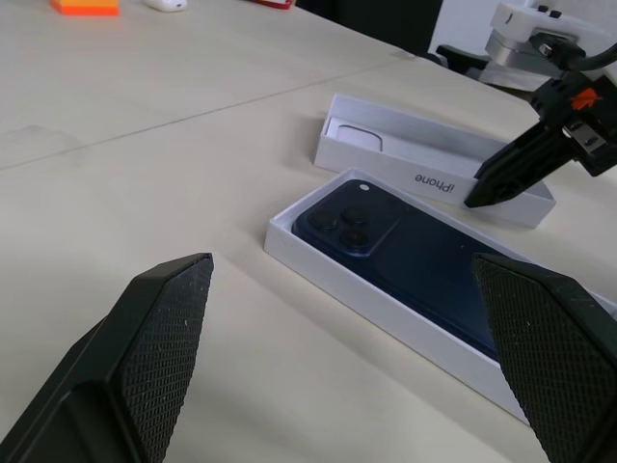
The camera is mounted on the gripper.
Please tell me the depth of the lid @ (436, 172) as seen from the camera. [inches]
~10.2 in
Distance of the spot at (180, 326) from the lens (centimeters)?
~7.9 cm
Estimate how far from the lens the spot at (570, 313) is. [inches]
~2.6 in
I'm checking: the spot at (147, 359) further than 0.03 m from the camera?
yes
